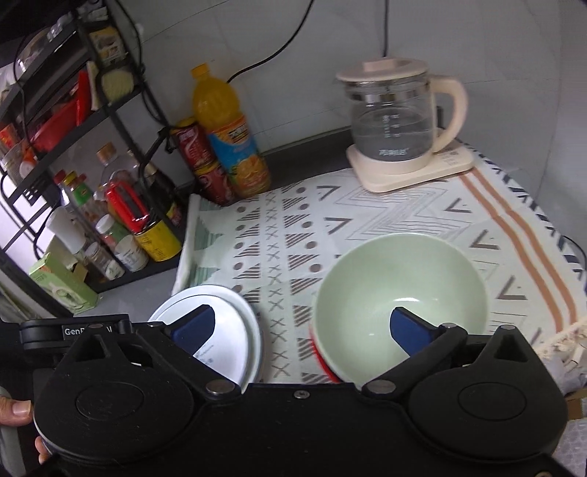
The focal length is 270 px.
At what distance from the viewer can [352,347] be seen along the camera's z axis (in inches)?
9.81

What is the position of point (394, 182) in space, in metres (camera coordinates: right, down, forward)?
(0.152, -0.094, 0.419)

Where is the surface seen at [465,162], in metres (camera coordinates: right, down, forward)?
(0.291, -0.138, 0.404)

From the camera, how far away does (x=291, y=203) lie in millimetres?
489

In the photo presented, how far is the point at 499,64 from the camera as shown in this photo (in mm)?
435

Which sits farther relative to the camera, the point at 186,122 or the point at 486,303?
the point at 186,122

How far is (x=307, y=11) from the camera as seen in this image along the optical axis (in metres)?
0.353

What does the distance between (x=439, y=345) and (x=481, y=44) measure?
0.706m

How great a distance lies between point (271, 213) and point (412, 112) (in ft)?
0.970

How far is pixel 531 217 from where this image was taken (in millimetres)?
310

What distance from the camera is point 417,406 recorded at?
47mm

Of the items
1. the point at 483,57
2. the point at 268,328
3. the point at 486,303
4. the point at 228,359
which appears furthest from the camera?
the point at 483,57

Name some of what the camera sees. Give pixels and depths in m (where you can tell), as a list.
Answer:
- glass kettle (396, 121)
- green carton (62, 286)
- stacked plates (228, 330): 0.324 m
- orange juice bottle (228, 124): 0.426 m
- black rack (82, 132): 0.284 m

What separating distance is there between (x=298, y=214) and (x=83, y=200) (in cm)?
42.7

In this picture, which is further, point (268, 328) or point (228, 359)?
point (268, 328)

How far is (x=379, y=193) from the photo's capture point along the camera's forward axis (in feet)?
1.453

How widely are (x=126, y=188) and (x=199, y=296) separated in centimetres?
21.7

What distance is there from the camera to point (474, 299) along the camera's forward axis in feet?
0.640
